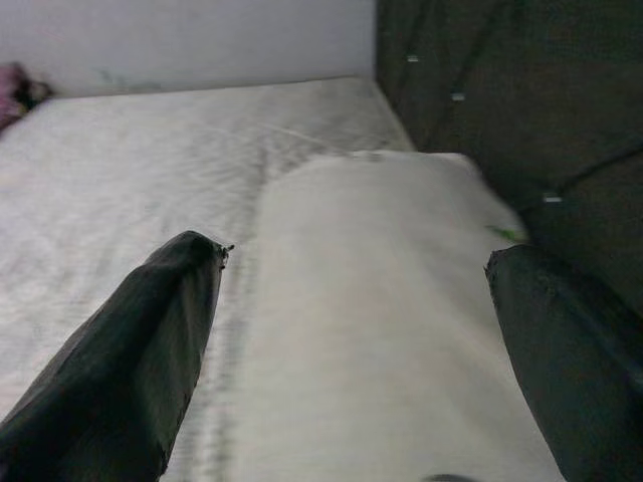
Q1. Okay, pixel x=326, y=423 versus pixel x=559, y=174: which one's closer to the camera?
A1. Pixel x=326, y=423.

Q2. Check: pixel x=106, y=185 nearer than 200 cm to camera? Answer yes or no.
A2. Yes.

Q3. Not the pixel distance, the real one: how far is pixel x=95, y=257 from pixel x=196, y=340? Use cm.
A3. 67.4 cm.

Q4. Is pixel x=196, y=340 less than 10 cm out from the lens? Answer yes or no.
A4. Yes.

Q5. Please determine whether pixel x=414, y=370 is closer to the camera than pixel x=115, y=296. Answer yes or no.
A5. No.

